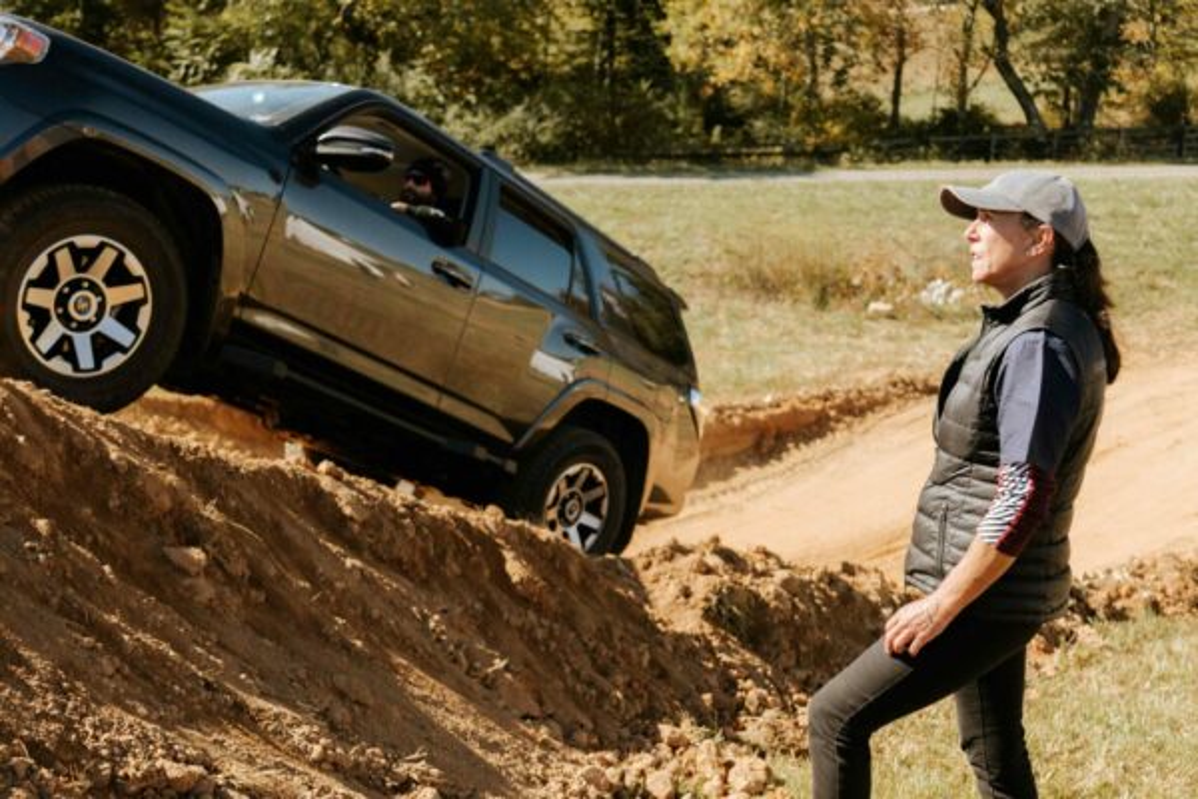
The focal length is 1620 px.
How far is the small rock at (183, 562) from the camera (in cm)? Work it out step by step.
Opposite edges: (165, 556), (208, 558)
True size ≈ 13.5 cm
Apparent size = √((208 - 165)² + (558 - 556)²) = 43 px
Distance = focal length × true size / apparent size = 1620 × 13.5 / 43 = 508.6 cm
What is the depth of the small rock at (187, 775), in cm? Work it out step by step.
Opposite edges: (162, 770), (209, 776)
True size ≈ 11.7 cm
Apparent size = √((209 - 162)² + (776 - 770)²) = 47 px
Distance = focal length × true size / apparent size = 1620 × 11.7 / 47 = 403.3 cm
